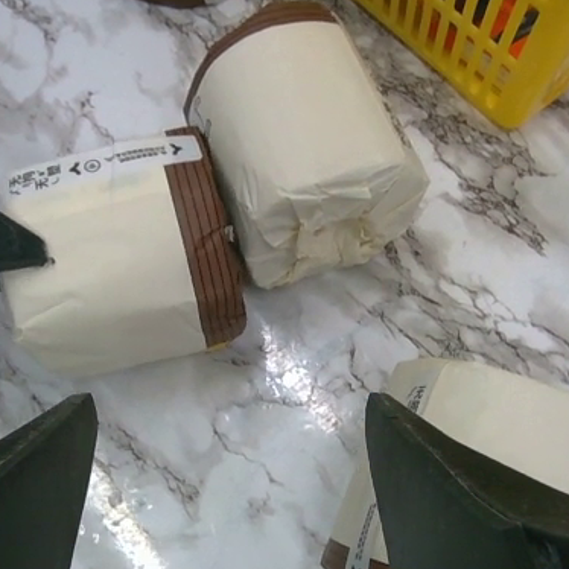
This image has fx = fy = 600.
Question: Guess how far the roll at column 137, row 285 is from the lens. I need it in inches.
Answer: ~11.2 in.

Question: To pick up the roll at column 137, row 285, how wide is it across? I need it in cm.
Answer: ~11.2 cm.

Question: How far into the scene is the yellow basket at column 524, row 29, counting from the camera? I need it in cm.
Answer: ~33.3 cm.

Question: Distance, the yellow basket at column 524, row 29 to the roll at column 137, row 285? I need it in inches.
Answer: ~10.2 in.

